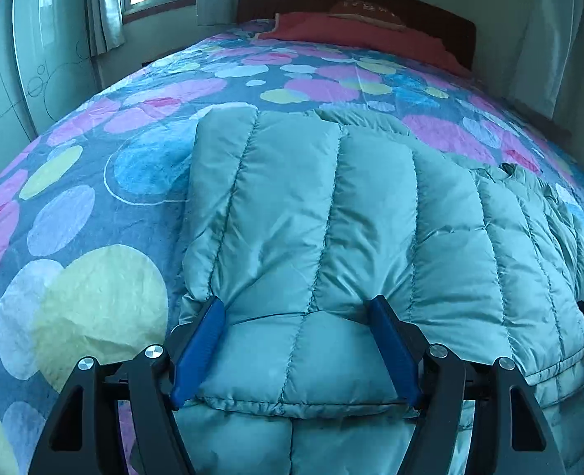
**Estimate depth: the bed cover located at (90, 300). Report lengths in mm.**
110 millimeters

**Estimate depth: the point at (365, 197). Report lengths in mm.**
127 millimeters

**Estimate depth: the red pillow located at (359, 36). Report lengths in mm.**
809 millimeters

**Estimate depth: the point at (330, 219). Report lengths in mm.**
122 millimeters

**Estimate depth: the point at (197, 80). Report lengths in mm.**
379 millimeters

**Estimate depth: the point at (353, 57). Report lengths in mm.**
605 millimeters

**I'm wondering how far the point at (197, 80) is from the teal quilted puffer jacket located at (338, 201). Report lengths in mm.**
419 millimeters

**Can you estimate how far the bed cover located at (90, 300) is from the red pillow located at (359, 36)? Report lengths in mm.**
1205 millimeters

